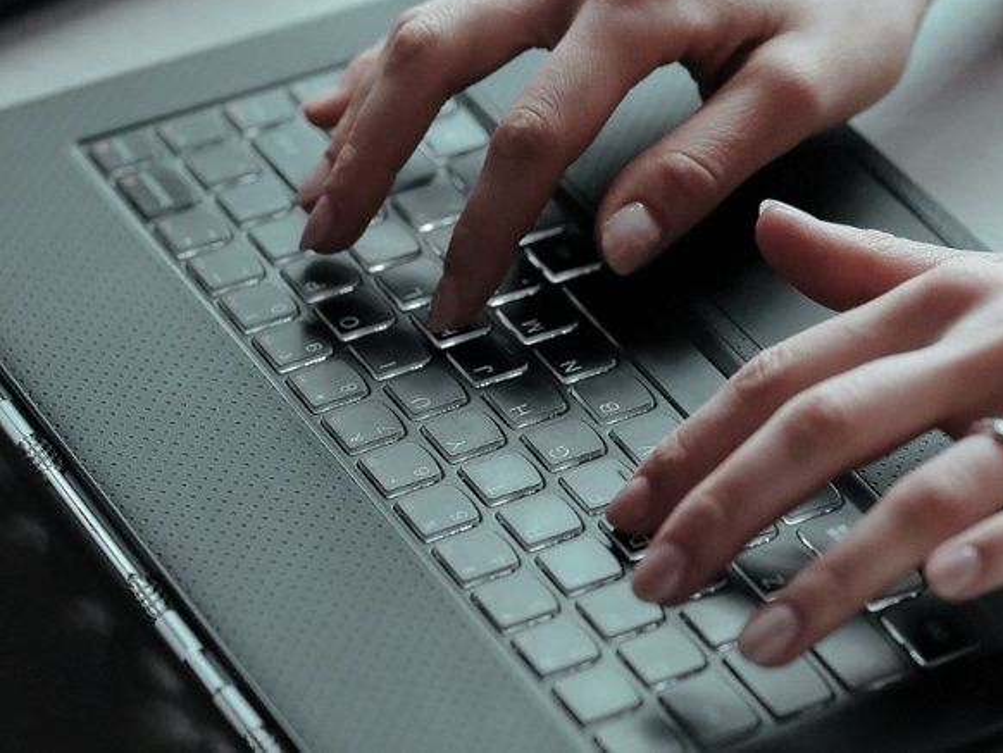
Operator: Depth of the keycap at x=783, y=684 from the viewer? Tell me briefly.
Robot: It's about 39.2 centimeters away.
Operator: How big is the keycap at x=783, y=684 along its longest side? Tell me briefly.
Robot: It's 1.5 centimeters long.
